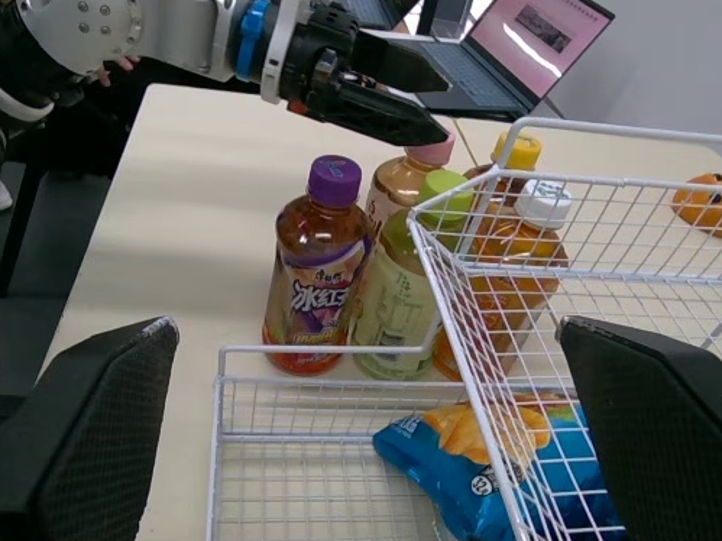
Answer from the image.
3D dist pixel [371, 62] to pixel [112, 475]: 0.361 metres
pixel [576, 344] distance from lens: 0.100 metres
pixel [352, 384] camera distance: 0.355 metres
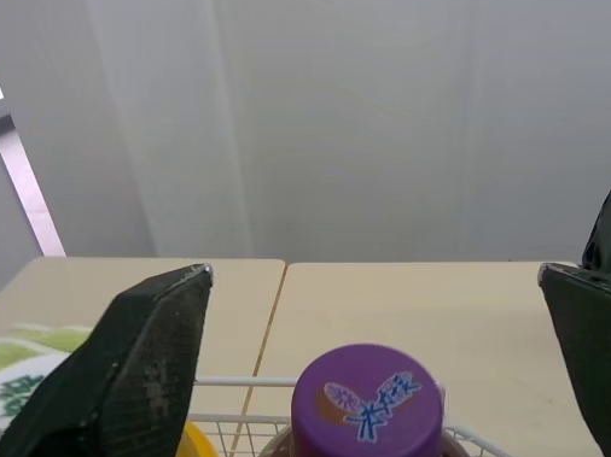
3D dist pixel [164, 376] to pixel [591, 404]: 0.072 metres
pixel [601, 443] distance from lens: 0.077 metres
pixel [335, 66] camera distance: 0.810 metres
